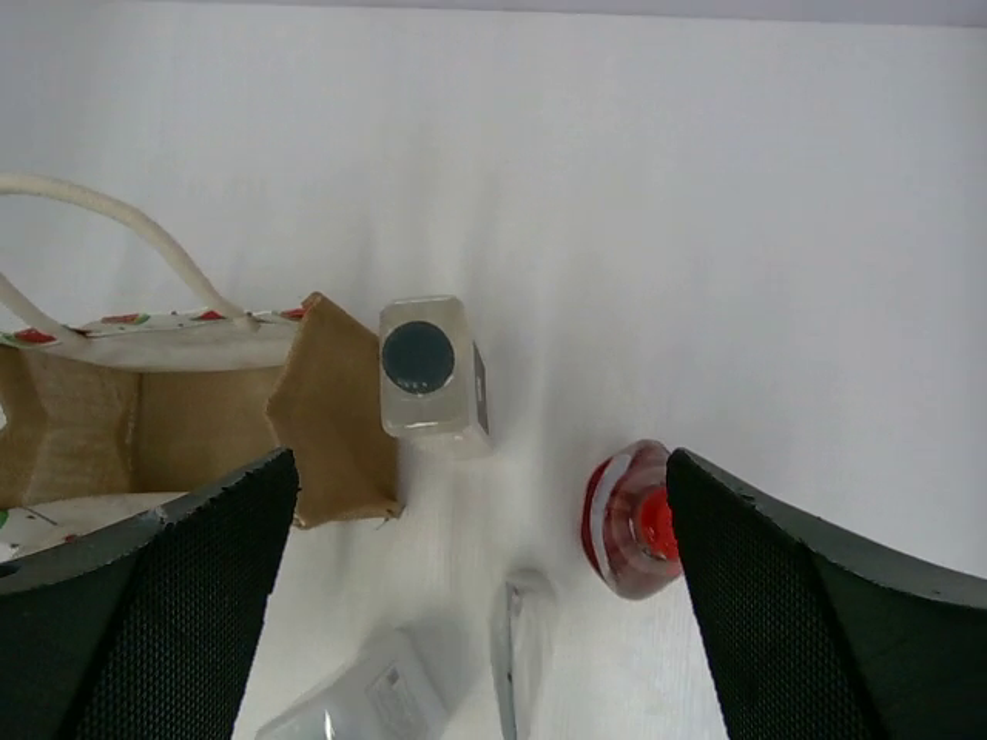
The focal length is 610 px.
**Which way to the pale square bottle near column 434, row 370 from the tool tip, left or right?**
left

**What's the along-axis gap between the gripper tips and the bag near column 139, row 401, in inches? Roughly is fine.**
approximately 8 in

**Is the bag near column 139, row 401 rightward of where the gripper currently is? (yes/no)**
no

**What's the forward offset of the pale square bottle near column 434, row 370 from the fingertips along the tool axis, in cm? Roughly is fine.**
approximately 11 cm

